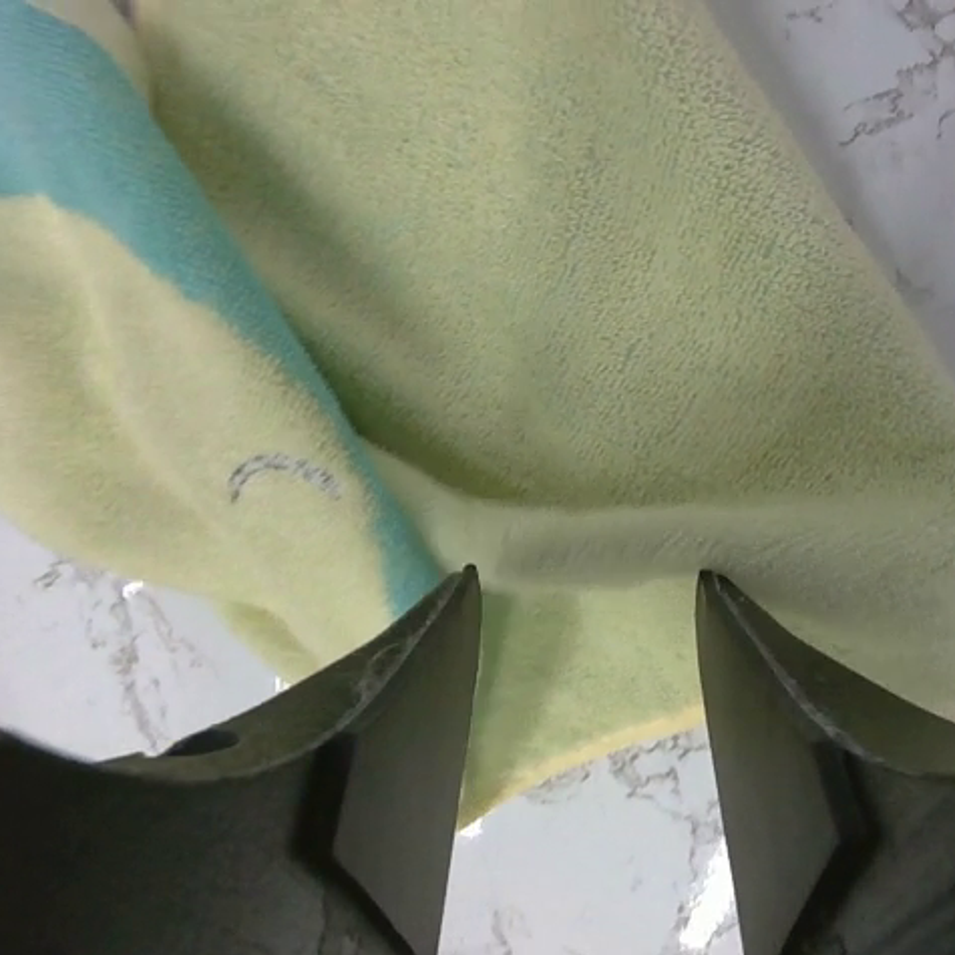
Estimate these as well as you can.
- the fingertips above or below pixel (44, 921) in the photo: above
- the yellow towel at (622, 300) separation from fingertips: 6 centimetres
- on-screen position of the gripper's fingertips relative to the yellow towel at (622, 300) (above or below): below
